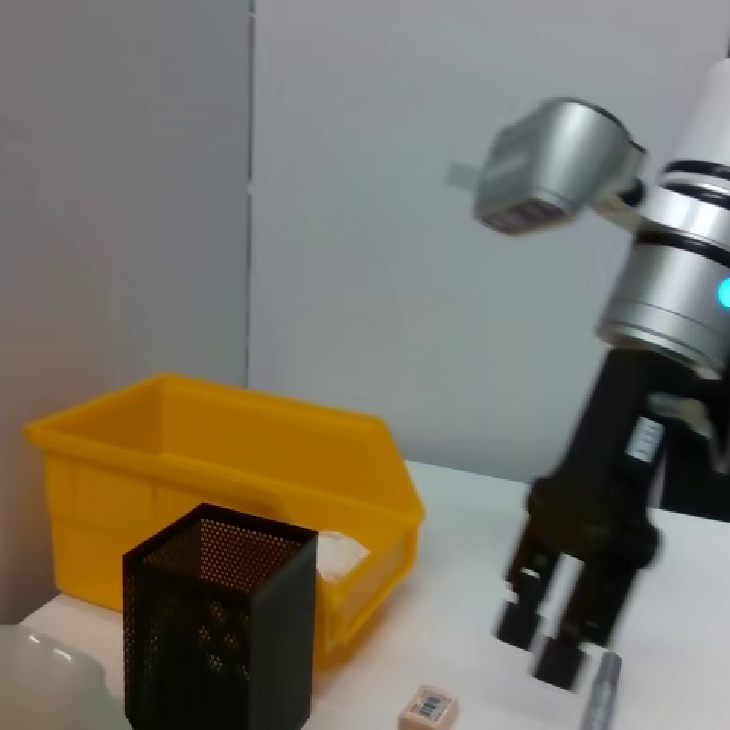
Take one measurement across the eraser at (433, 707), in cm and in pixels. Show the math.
True size ~ 2.8 cm
Edge pixels: (405, 707), (457, 707)
Size in pixels = 457 - 405 = 52 px
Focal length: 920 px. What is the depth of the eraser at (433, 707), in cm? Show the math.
Depth = focal length * true size / size in pixels = 920 * 2.8 / 52 = 49.5 cm
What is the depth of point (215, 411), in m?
0.664
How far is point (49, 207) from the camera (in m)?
0.606
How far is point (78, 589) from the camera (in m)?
0.601
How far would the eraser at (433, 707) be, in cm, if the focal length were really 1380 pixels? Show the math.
Depth = focal length * true size / size in pixels = 1380 * 2.8 / 52 = 74.3 cm
